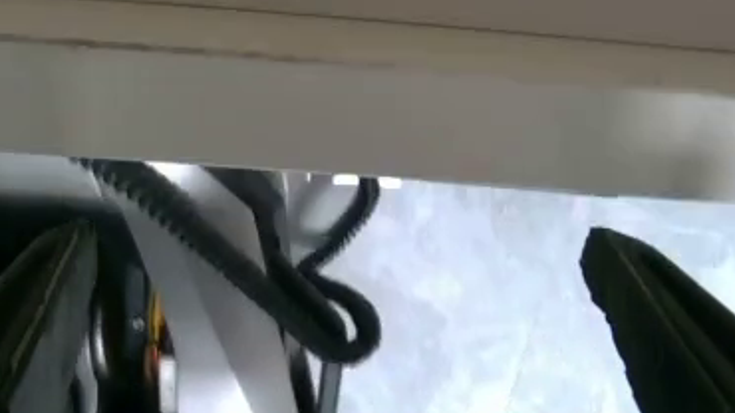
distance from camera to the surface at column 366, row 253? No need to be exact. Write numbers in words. Seven hundred thirty-two millimetres.
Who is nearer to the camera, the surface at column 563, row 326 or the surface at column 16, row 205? The surface at column 16, row 205.
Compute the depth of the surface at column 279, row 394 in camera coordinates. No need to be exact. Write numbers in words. Four hundred ninety-eight millimetres.
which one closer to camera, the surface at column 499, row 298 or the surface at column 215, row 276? The surface at column 215, row 276.
